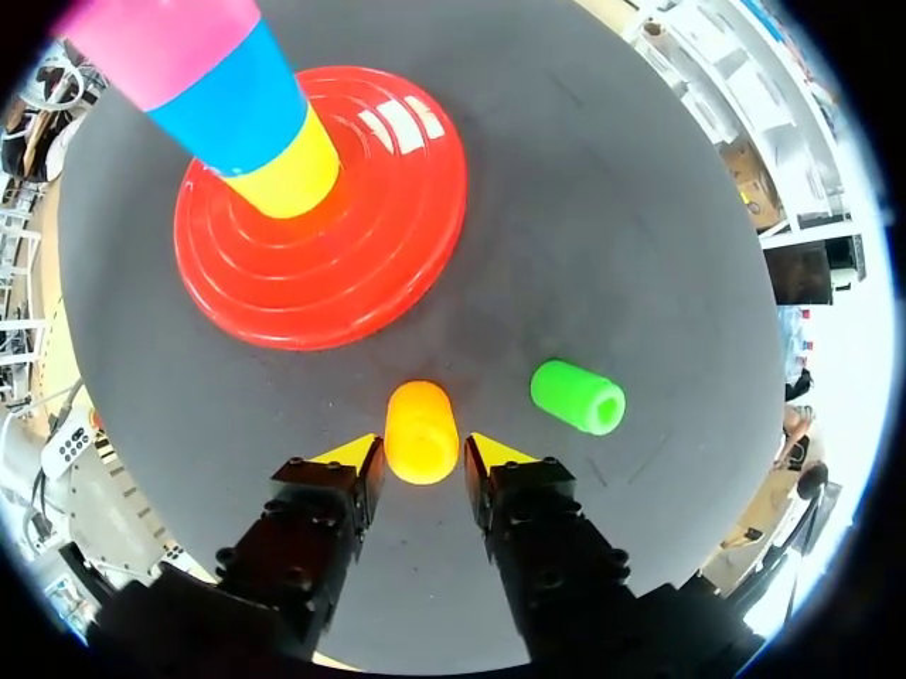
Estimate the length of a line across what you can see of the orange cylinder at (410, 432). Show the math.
True size ≈ 2.7 cm
Endpoints: (385, 432), (457, 432)
Size in pixels = 457 - 385 = 72 px
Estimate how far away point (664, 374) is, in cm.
16.6
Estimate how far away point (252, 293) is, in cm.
12.1
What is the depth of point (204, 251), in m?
0.12
